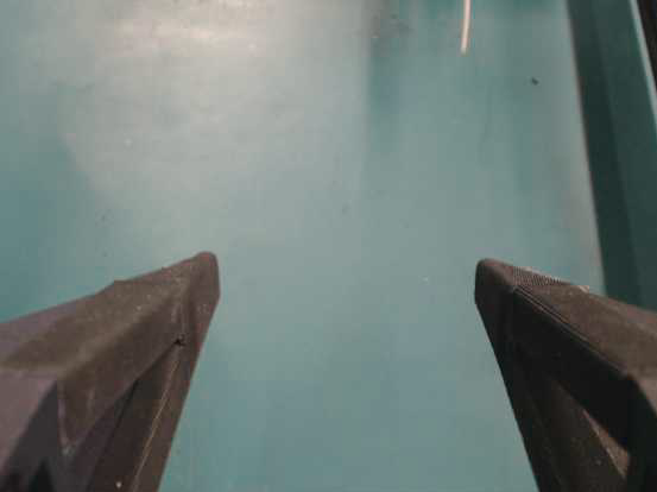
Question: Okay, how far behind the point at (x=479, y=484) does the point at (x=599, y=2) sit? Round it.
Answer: Roughly 14cm farther from the camera.

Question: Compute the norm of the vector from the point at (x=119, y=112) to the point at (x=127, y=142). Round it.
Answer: Roughly 2cm.

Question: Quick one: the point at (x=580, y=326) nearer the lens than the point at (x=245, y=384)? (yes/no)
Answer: Yes

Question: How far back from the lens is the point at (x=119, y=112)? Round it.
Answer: It's 33cm away.

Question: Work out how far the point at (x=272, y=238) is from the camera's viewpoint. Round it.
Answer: About 30cm.

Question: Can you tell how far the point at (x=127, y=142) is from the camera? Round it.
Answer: Looks like 32cm.

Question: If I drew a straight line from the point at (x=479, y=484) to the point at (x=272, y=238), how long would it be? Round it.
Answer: I get 12cm.

